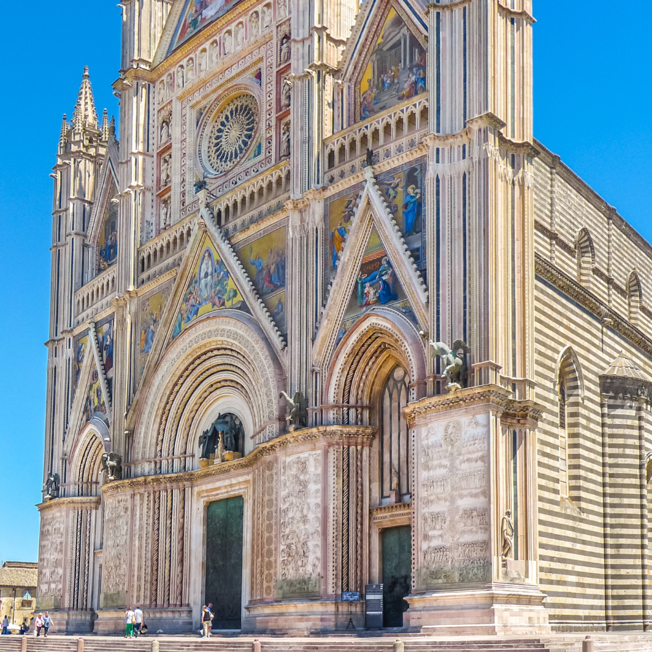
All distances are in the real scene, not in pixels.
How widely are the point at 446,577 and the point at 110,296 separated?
64.4ft

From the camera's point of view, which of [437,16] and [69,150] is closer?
[437,16]

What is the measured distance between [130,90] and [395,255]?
16638mm

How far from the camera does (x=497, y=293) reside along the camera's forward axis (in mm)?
25567

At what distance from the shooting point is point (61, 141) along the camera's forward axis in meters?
46.2

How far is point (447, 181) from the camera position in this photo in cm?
2675

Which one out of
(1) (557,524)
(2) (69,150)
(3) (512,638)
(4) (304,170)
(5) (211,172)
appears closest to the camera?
(3) (512,638)

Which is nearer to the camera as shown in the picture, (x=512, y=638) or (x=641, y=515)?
(x=512, y=638)

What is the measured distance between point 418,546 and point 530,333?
202 inches

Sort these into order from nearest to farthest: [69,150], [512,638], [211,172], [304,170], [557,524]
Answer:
[512,638] → [557,524] → [304,170] → [211,172] → [69,150]

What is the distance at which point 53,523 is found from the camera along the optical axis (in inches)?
1662

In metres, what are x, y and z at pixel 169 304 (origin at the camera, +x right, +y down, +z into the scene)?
(-4.74, -0.67, 36.79)

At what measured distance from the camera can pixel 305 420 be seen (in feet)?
97.4

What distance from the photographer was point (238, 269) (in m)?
33.6

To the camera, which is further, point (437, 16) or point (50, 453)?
point (50, 453)

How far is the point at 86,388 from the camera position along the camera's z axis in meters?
41.5

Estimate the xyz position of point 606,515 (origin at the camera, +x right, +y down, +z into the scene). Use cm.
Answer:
(670, 453, 2913)

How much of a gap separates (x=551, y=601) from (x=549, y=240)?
8668 millimetres

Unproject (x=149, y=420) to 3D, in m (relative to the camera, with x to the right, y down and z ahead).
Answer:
(-5.38, 2.87, 37.27)

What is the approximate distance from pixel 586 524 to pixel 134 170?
19.7 metres

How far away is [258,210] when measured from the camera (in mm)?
33715

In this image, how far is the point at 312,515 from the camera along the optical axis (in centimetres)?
2898

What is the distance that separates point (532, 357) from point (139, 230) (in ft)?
57.5
